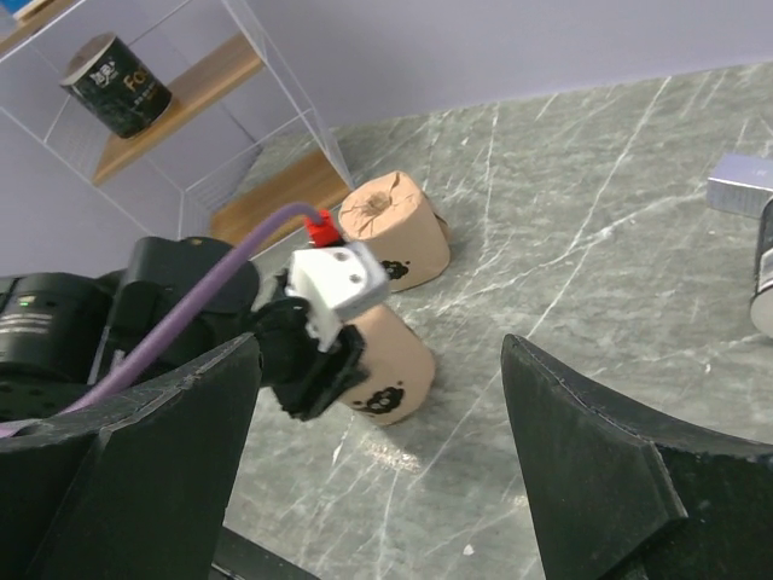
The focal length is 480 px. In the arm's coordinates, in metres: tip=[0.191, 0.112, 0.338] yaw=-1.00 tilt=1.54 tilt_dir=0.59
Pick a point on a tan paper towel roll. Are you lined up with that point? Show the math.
Tan paper towel roll: at (388, 214)
Going straight down, the gripper lands at: (571, 535)
Offset right in the image ≈ -0.116 m
Offset up in the image ≈ 0.324 m
Image right, in the arm's axes = (cos(yaw), sin(yaw)) = (cos(-1.00), sin(-1.00)) = (0.540, -0.841)
Image up, in the arm's axes = (-sin(yaw), cos(yaw)) = (0.841, 0.540)
Move = offset right × image right + offset up × image up = -0.116 × (0.540, -0.841) + 0.324 × (0.841, 0.540) = (0.210, 0.273) m
New position = tip + move = (0.191, 0.112) + (0.210, 0.273) = (0.401, 0.385) m
Length of the move = √(0.210² + 0.273²) = 0.344 m
Lined up (within 0.02 m)? 0.344 ≥ 0.02, so no
